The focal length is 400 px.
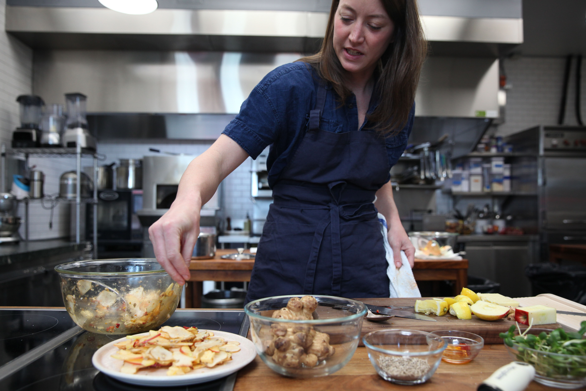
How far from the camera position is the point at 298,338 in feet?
1.89

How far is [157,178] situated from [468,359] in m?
4.12

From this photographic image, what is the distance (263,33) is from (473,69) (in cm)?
220

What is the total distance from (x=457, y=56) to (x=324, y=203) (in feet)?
12.0

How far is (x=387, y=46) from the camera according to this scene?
124cm

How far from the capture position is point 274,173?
1223 mm

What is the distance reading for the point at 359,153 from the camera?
47.9 inches

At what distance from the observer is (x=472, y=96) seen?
162 inches

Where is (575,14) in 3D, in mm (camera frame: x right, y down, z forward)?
(3044, -1951, 4293)

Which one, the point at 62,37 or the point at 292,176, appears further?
the point at 62,37

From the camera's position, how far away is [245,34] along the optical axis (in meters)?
3.68

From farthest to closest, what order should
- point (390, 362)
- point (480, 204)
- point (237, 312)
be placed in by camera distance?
point (480, 204) > point (237, 312) > point (390, 362)

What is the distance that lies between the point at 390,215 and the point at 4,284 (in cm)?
212

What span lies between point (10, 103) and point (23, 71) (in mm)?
464

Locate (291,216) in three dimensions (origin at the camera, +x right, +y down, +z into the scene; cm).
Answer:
(0, 6, 120)

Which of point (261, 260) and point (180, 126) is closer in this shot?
point (261, 260)

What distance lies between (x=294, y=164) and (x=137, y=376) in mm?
746

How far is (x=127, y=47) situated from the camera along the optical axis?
3961mm

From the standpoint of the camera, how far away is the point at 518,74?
18.2 ft

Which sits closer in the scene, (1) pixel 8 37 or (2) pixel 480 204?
(1) pixel 8 37

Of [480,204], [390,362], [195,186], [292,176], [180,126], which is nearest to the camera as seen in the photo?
[390,362]

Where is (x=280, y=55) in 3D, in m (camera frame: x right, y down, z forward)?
(-0.13, -1.43, 4.08)

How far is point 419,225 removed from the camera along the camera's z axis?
187 inches
